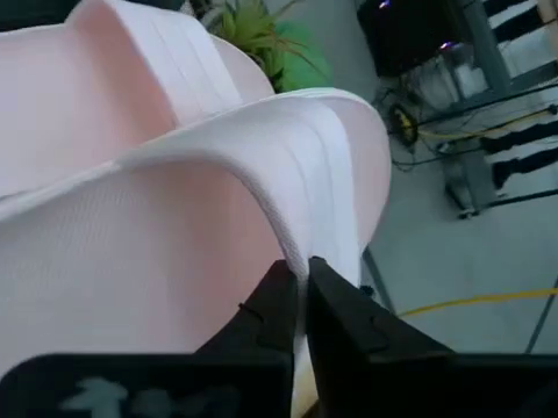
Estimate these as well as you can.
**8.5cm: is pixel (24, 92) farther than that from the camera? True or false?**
true

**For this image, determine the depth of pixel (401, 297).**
about 210.4cm

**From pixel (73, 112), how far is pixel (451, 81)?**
about 267.7cm

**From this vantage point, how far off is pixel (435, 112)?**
about 250.9cm

